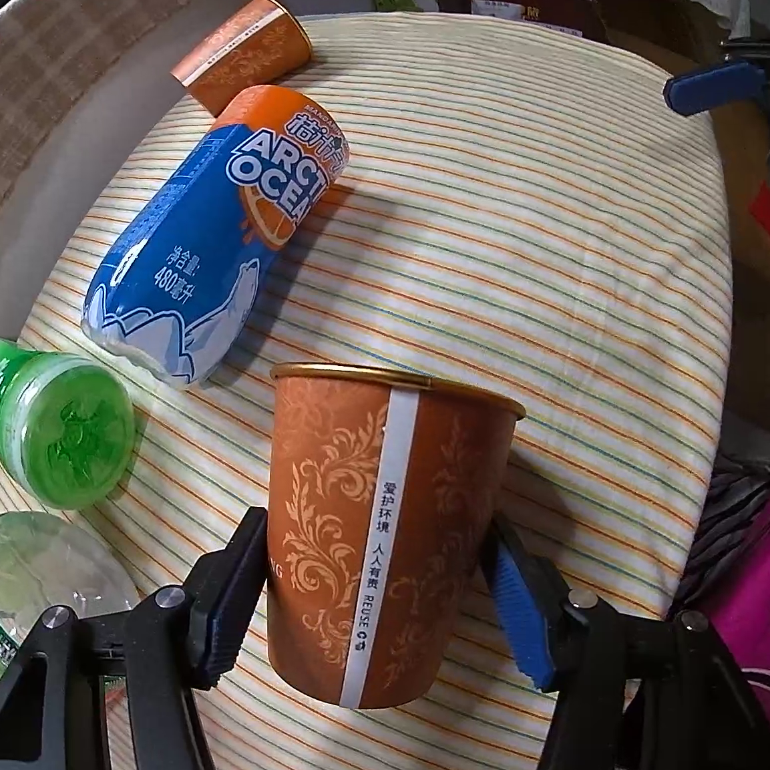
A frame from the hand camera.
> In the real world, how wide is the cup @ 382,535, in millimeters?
It's about 50 millimeters across.
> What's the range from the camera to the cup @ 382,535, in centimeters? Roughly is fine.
It's 8 centimeters away.
